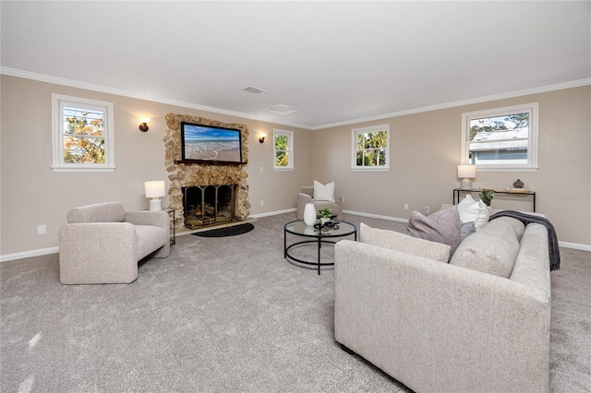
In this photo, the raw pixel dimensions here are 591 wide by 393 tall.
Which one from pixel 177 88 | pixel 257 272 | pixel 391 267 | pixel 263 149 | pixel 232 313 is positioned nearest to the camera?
pixel 391 267

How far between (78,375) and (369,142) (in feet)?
20.4

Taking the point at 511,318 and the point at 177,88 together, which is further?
the point at 177,88

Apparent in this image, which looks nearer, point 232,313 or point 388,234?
point 388,234

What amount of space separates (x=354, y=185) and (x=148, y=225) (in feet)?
15.6

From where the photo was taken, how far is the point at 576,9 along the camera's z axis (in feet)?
7.16

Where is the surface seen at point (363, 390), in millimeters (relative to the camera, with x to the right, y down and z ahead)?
(350, 1001, 1360)

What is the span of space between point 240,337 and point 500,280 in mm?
1549

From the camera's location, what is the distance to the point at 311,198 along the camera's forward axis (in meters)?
5.78

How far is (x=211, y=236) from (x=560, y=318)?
170 inches

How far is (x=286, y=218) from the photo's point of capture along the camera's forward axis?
20.4 feet

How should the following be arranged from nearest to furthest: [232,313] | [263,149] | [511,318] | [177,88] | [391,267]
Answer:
[511,318] → [391,267] → [232,313] → [177,88] → [263,149]

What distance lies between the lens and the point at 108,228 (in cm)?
261

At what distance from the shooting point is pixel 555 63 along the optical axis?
321 cm

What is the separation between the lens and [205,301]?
7.60 feet

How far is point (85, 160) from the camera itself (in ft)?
13.2

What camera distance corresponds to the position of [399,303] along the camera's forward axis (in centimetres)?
127

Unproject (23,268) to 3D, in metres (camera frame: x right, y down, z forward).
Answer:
(-3.17, 0.84, 3.07)

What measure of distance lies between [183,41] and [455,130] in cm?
476

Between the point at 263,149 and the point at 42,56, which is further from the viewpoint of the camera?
the point at 263,149

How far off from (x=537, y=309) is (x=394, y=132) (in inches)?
215

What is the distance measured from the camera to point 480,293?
103 cm

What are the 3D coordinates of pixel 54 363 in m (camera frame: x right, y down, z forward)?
(-1.43, 0.99, 1.56)
